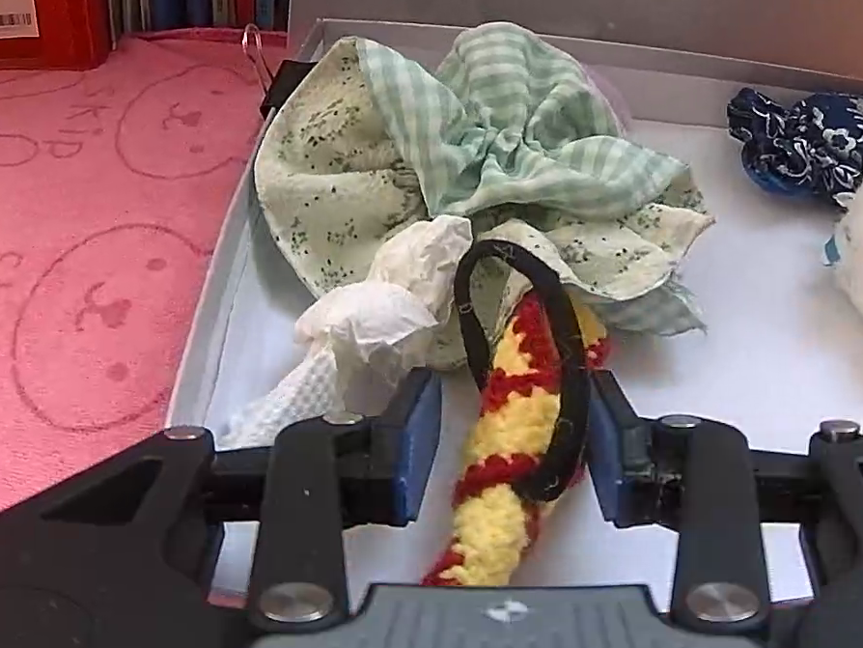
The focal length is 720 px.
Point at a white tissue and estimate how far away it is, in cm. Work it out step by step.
Location: (375, 324)
Edge pixels: (318, 300), (388, 383)
Size in the image = sqrt((388 - 318)^2 + (383 - 300)^2) = 109 px
True size ≈ 2.2 cm
Distance = focal length * true size / size in the image = 720 * 2.2 / 109 = 14.5 cm
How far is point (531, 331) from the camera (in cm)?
15.1
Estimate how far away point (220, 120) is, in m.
0.264
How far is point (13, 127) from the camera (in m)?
0.243
